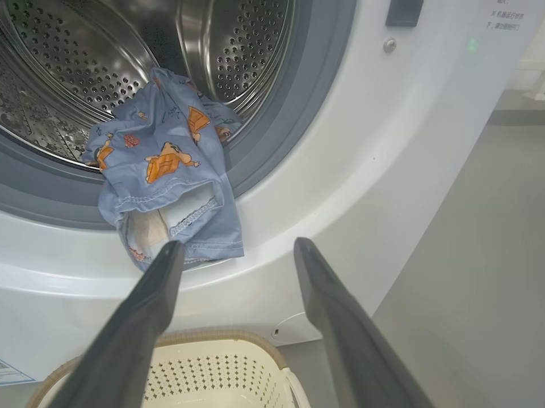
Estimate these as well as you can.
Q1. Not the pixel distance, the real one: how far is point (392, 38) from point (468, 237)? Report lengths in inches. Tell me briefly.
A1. Point (468, 237) lies at a distance from point (392, 38) of about 24.3 in.

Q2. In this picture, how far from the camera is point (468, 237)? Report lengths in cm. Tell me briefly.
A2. Point (468, 237) is at a depth of 65.0 cm.

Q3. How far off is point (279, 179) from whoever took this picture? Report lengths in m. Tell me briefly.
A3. From the lens, point (279, 179) is about 0.238 m away.

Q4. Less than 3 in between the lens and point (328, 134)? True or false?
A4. false

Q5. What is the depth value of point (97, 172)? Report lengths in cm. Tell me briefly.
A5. The distance between the lens and point (97, 172) is 27.0 cm.

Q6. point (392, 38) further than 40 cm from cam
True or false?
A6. false

